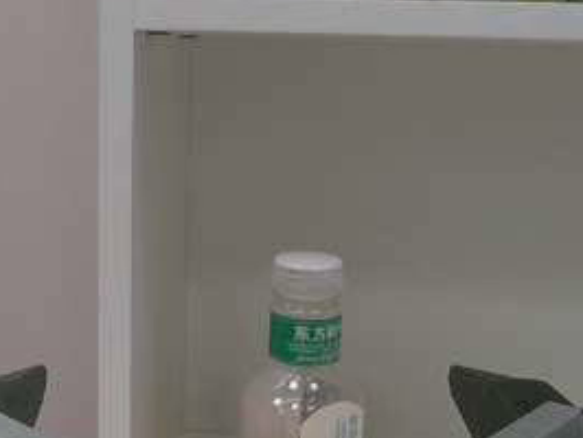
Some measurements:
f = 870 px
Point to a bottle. (x=301, y=360)
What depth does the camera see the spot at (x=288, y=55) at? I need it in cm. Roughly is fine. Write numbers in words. Sixty-seven centimetres.
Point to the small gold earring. Small gold earring not visible.
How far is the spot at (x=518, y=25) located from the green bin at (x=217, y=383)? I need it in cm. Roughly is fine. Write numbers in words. Can't see any green bin.
